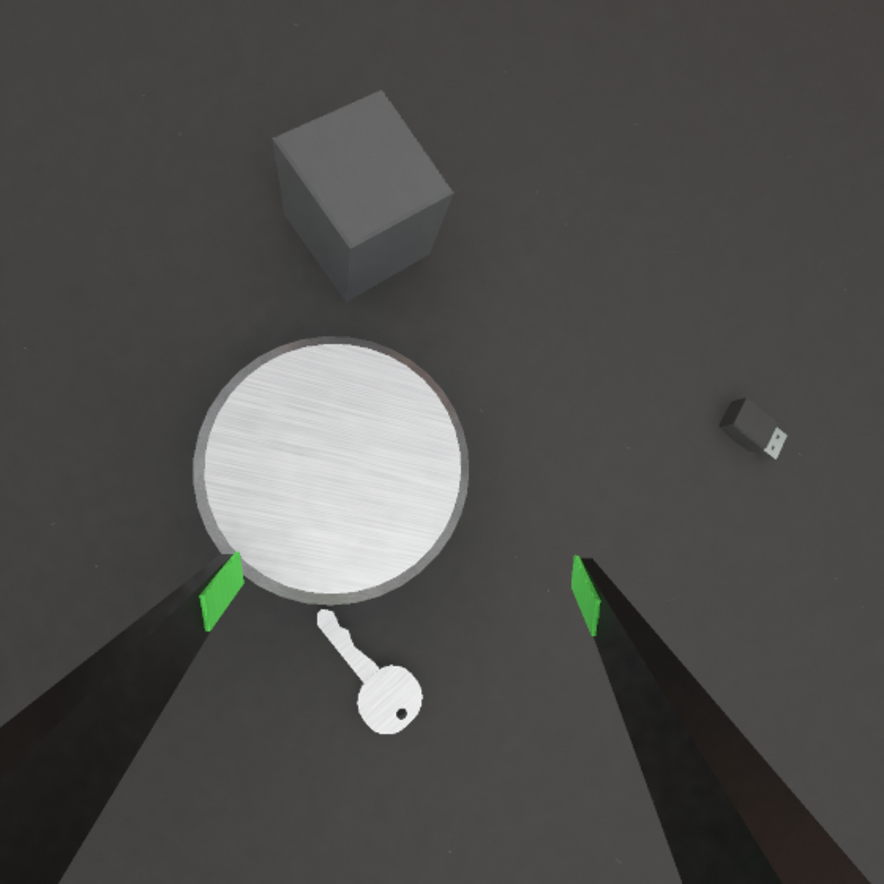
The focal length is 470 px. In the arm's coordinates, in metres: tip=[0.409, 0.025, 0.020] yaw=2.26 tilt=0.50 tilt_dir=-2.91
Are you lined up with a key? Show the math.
Key: at (378, 681)
Spot straight below the gripper: (393, 558)
Gap right in the image ≈ -0.001 m
Gap up in the image ≈ -0.046 m
Image right, in the arm's axes = (cos(yaw), sin(yaw)) = (cos(2.26), sin(2.26)) = (-0.636, 0.772)
Image up, in the arm's axes = (-sin(yaw), cos(yaw)) = (-0.772, -0.636)
Move = gap right · image right + gap up · image up = -0.001 · (-0.636, 0.772) + (-0.046) · (-0.772, -0.636) = (0.036, 0.028) m
New position = tip + move = (0.409, 0.025) + (0.036, 0.028) = (0.445, 0.053) m
Distance to move = √(0.036² + 0.028²) = 0.046 m
Lined up (within 0.02 m)? 0.046 ≥ 0.02, so no
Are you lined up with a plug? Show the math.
Plug: at (752, 428)
Spot straight below the gripper: (393, 558)
Gap right in the image ≈ 0.165 m
Gap up in the image ≈ 0.054 m
Image right, in the arm's axes = (cos(yaw), sin(yaw)) = (cos(2.26), sin(2.26)) = (-0.636, 0.772)
Image up, in the arm's axes = (-sin(yaw), cos(yaw)) = (-0.772, -0.636)
Move = gap right · image right + gap up · image up = 0.165 · (-0.636, 0.772) + 0.054 · (-0.772, -0.636) = (-0.147, 0.093) m
New position = tip + move = (0.409, 0.025) + (-0.147, 0.093) = (0.262, 0.118) m
Distance to move = √((-0.147)² + 0.093²) = 0.174 m
Lined up (within 0.02 m)? 0.174 ≥ 0.02, so no
